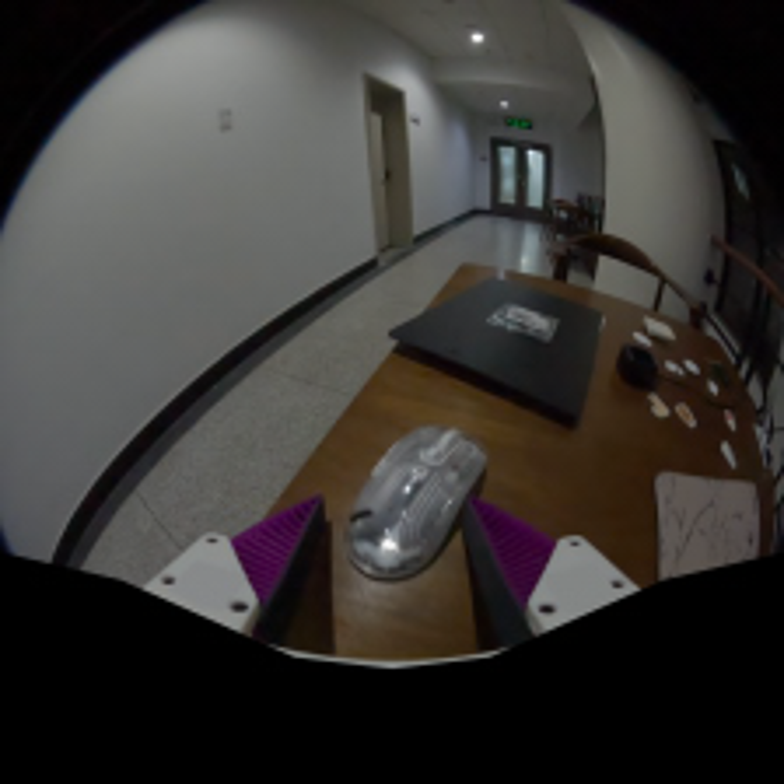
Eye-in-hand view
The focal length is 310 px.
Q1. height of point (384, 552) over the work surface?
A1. ~1.8 centimetres

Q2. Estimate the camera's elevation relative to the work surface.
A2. ~19.5 centimetres

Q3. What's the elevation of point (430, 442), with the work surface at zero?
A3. ~2.4 centimetres

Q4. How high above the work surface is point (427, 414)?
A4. ~0.0 centimetres

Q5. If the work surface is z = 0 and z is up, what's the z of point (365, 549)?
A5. ~1.6 centimetres

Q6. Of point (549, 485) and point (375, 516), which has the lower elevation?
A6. point (549, 485)

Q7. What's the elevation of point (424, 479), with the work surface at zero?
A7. ~2.8 centimetres

